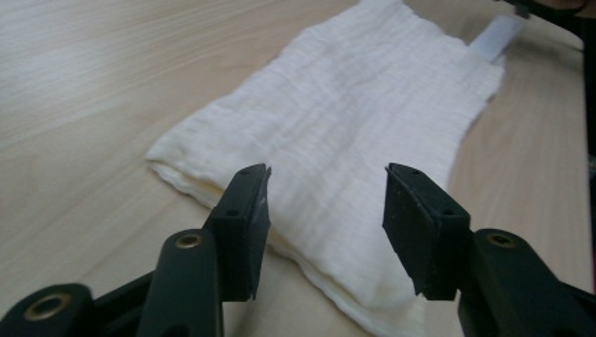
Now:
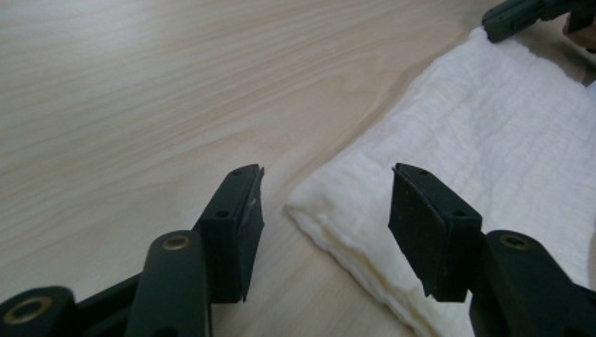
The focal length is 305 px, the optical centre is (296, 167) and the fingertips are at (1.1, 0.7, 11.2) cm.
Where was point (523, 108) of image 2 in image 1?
[400, 61]
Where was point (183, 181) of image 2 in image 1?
[43, 156]
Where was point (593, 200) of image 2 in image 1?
[462, 124]
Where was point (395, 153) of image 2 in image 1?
[247, 98]
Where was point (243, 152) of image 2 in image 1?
[111, 125]
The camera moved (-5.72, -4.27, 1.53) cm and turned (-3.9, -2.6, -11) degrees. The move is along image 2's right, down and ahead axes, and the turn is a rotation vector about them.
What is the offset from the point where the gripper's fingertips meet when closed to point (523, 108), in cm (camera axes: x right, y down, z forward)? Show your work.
In image 1: (400, 61)
Lens distortion: small
Without the rotation = (400, 61) rotated by (3.9, 2.6, 11) degrees = (440, 59)
Parallax in x = 440 - 523 = -83 px
Pixels from centre = 440 - 296 = 144 px
Depth = (focal length × move right - pixels from centre × move ahead) / parallax = (305 × (-5.72) - 144 × 1.53) / (-83) = (-1744.6 - 220.32) / (-83) = -1964.92 / (-83) = 23.7 cm
Right of the camera ≈ 17.9 cm
Down from the camera ≈ -4.6 cm
From the fingertips = (right, down, depth) - fingertips = (17.9, -4.6, 23.7) - (1.1, 0.7, 11.2) = (16.8, -5.3, 12.5) cm
Would closing now pinch that exact spot? no
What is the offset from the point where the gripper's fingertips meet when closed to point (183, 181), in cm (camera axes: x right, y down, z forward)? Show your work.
In image 1: (43, 156)
Lens distortion: small
Without the rotation = (43, 156) rotated by (3.9, 2.6, 11) degrees = (72, 90)
Parallax in x = 72 - 183 = -111 px
Pixels from centre = 72 - 296 = -224 px
Depth = (focal length × move right - pixels from centre × move ahead) / parallax = (305 × (-5.72) - (-224) × 1.53) / (-111) = (-1744.6 - (-342.72)) / (-111) = -1401.88 / (-111) = 12.6 cm
Right of the camera = (x - centre x) × depth / focal length = (183 - 296) × 12.6 / 305 = -4.7 cm
Down from the camera = (y - centre y) × depth / focal length = (181 - 167) × 12.6 / 305 = 0.6 cm
From the fingertips = (right, down, depth) - fingertips = (-4.7, 0.6, 12.6) - (1.1, 0.7, 11.2) = (-5.8, -0.1, 1.4) cm
Would closing now pinch that exact spot? no
